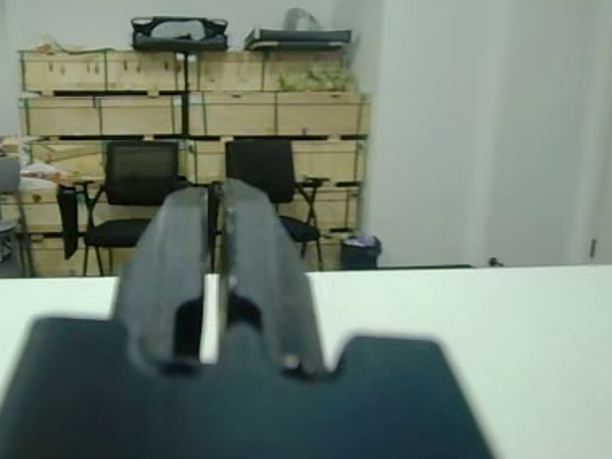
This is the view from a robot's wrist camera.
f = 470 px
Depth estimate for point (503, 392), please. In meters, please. That's 0.427 meters.
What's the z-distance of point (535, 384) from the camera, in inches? 17.5 inches.
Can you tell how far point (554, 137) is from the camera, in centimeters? Estimated at 284.4 centimeters.
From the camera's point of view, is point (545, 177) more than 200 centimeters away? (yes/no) Yes.
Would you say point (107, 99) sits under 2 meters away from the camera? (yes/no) No.
